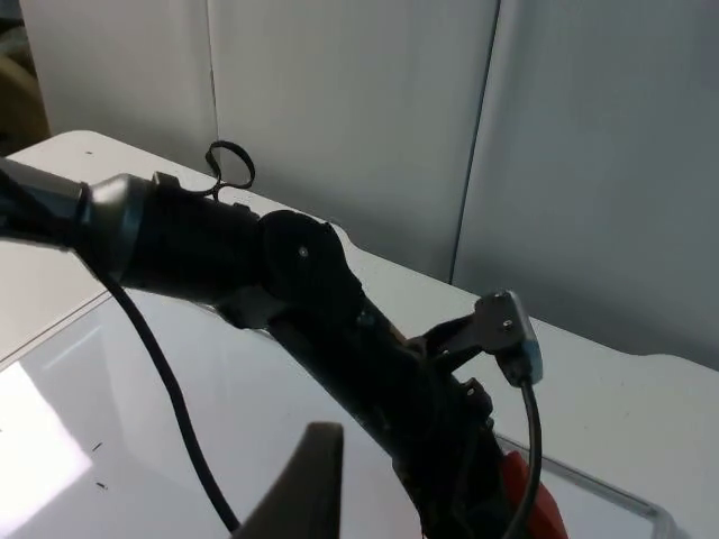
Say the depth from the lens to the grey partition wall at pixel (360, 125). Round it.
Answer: 84 centimeters.
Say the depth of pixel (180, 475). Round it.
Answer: 56 centimeters.
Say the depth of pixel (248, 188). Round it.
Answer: 101 centimeters.
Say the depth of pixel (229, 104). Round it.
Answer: 95 centimeters.
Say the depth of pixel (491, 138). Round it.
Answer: 75 centimeters.
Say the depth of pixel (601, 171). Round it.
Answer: 71 centimeters.
